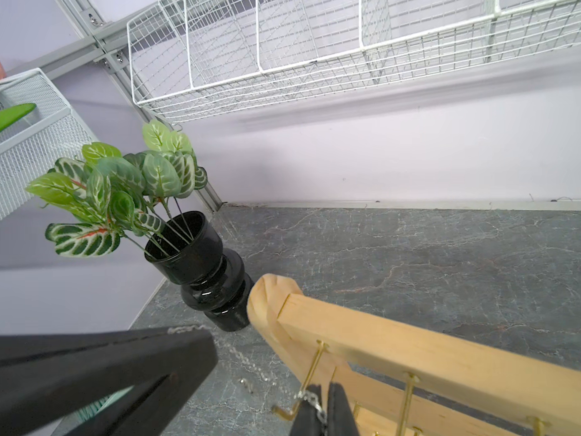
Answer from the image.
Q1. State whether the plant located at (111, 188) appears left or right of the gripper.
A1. left

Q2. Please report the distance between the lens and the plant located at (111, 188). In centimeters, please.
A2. 30.4

